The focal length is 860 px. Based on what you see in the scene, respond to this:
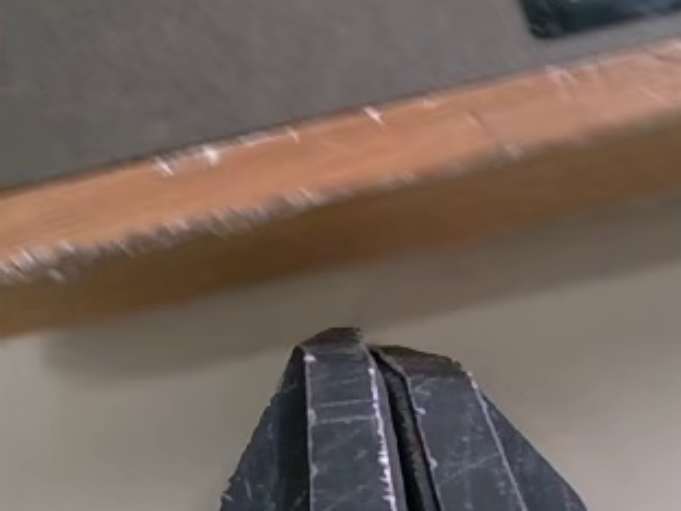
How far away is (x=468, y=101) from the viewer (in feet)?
0.317

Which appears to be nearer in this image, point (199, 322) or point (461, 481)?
point (461, 481)

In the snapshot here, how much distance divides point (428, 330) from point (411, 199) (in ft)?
0.062

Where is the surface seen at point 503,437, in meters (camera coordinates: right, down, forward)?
(0.014, 0.016, 0.075)

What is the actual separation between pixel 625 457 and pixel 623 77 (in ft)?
0.138

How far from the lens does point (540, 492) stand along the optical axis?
69 mm

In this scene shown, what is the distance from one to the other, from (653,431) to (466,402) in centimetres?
3.3

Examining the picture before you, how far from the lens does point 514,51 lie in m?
0.098

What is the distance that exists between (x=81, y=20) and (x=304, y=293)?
4.4 cm

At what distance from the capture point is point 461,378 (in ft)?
0.270

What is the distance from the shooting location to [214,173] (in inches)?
3.82

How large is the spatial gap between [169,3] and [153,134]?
1.8 cm

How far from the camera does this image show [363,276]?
0.113 meters

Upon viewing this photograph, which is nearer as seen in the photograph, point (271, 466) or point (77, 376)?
point (271, 466)

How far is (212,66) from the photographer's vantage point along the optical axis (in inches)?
4.06

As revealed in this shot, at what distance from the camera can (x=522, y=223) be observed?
0.360 feet

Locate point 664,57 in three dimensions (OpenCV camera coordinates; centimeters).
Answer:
(3.5, -2.1, 9.5)

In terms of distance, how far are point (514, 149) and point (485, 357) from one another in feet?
0.087

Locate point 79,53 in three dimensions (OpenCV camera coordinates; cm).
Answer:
(-3.2, -2.4, 10.6)

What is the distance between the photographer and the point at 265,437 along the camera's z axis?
7.6 cm

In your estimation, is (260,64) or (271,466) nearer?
(271,466)
